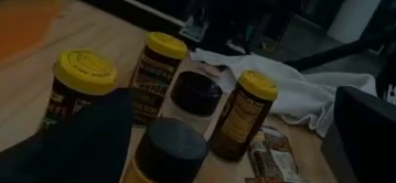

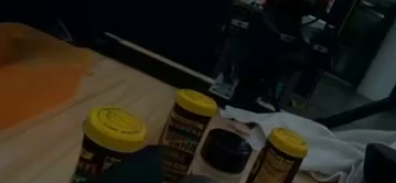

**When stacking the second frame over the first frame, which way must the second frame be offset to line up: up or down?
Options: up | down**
up

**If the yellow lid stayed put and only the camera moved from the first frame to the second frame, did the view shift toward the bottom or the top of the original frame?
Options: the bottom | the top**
the top

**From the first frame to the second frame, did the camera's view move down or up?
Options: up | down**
up

